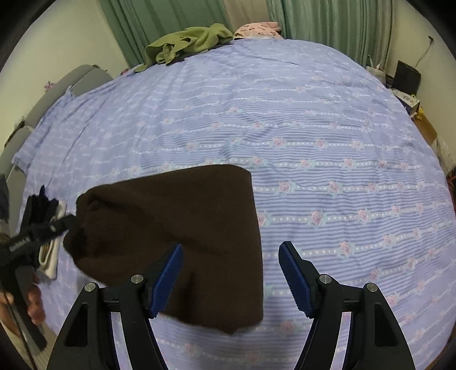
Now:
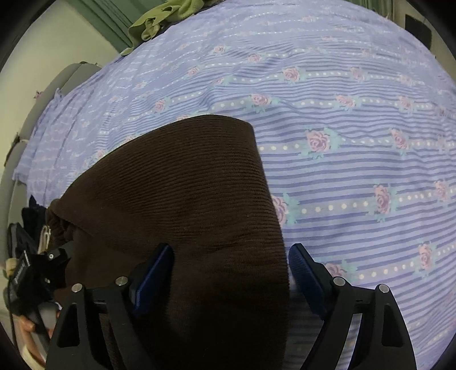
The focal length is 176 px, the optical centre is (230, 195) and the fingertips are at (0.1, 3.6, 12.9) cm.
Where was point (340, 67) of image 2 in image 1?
[309, 139]
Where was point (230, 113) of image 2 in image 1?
[239, 165]
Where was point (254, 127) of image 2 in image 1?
[252, 176]
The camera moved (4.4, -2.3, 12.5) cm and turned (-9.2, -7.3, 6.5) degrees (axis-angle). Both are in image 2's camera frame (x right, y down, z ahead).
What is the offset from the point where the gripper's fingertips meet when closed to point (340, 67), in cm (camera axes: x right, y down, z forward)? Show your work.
Same point in image 1: (309, 139)
Lens distortion: too large to triangulate
Depth by eye ≈ 13.4 cm
Right of the camera ≈ 13.0 cm
Down from the camera ≈ -15.1 cm
From the fingertips = (right, down, depth) - fingertips = (13.0, -15.1, 13.4) - (0.1, 3.6, 12.9) = (12.9, -18.7, 0.5) cm
Is that point where the fingertips would close? no
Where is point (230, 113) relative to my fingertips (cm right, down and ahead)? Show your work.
Same point in image 1: (239, 165)
Lens distortion: small
Without the rotation = (239, 165) rotated by (9.2, 7.3, -6.5) degrees = (257, 132)
Shift in x = 257 - 230 = 27 px
Pixels from centre = 257 - 230 = 27 px
Depth = (focal length · move right - pixels from centre · move ahead) / shift = (176 · 4.4 - 27 · 12.5) / 27 = (774.4 - 337.5) / 27 = 436.9 / 27 = 16.2 cm
Right of the camera ≈ 0.0 cm
Down from the camera ≈ -8.2 cm
From the fingertips = (right, down, depth) - fingertips = (0.0, -8.2, 16.2) - (0.1, 3.6, 12.9) = (-0.1, -11.8, 3.3) cm
Is that point where the fingertips would close? no
